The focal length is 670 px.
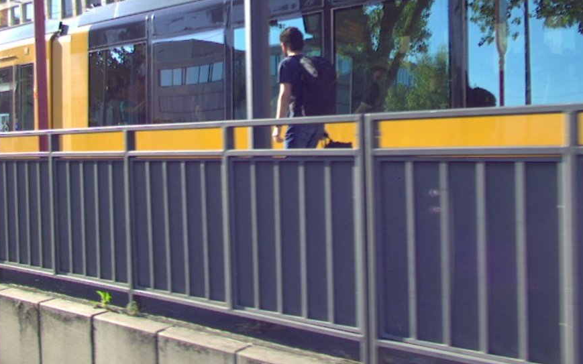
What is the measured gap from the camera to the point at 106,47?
10636mm

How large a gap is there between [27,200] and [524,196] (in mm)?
2902

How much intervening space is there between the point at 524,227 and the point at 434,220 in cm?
30

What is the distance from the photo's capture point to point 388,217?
2.48 meters

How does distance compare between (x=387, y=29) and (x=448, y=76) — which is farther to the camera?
(x=387, y=29)

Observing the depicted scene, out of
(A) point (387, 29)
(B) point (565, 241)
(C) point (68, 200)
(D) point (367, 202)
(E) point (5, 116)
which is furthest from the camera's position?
(E) point (5, 116)

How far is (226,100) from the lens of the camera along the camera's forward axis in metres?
9.03

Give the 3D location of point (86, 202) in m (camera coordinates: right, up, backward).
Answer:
(-1.12, -0.11, -3.61)

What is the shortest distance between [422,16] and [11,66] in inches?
303

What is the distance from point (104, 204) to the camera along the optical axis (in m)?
3.55

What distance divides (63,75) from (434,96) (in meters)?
6.89

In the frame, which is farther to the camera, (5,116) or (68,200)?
(5,116)

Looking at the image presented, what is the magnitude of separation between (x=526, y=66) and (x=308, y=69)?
4516 millimetres

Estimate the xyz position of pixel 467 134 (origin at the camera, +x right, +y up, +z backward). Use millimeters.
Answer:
(1817, 493, -7132)

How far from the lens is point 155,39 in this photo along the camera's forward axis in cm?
1001

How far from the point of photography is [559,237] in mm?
2171

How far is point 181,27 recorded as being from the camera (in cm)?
956

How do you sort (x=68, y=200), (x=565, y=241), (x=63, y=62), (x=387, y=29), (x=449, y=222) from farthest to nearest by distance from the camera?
(x=63, y=62) → (x=387, y=29) → (x=68, y=200) → (x=449, y=222) → (x=565, y=241)

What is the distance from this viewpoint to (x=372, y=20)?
10.5 meters

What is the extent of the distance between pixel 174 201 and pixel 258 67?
754 mm

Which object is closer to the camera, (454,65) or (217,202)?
(217,202)

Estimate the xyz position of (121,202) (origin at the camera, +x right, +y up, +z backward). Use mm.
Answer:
(-893, -99, -3442)

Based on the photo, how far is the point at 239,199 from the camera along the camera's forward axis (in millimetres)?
2925
